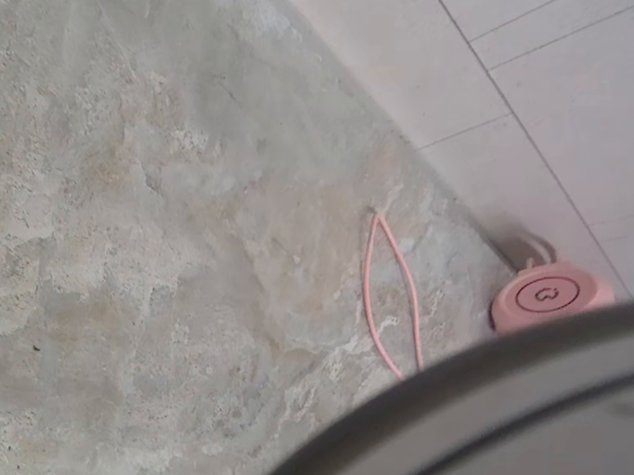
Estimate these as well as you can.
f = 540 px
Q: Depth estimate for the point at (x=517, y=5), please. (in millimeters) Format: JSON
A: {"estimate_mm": 521}
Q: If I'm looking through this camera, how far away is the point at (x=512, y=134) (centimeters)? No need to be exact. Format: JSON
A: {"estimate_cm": 64}
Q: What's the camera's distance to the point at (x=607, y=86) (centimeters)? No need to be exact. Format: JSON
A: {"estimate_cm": 59}
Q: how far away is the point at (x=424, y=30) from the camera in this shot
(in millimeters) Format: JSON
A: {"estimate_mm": 539}
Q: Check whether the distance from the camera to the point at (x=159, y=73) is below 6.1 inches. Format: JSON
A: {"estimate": false}
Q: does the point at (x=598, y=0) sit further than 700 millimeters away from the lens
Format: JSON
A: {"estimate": false}
